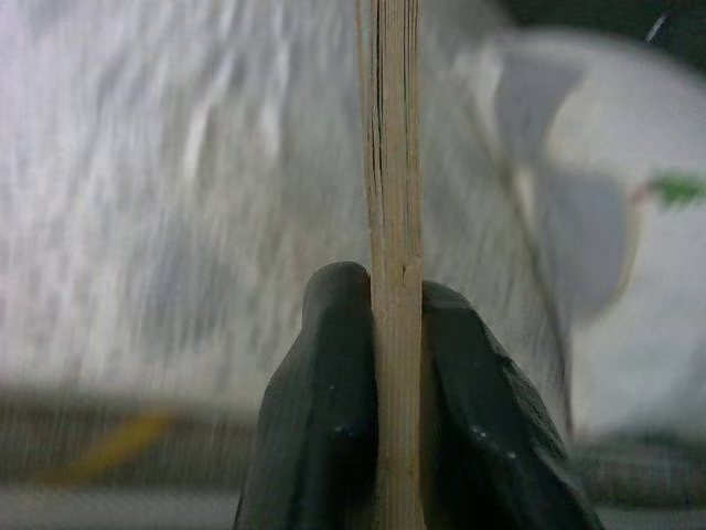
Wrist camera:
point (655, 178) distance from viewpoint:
383 mm.
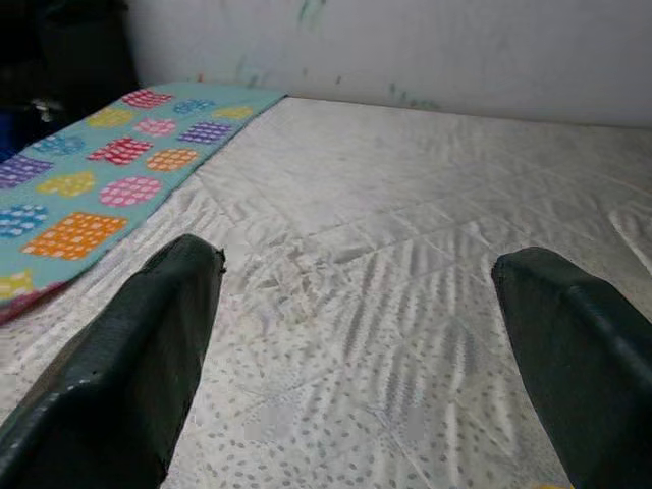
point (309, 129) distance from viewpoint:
1200 mm.
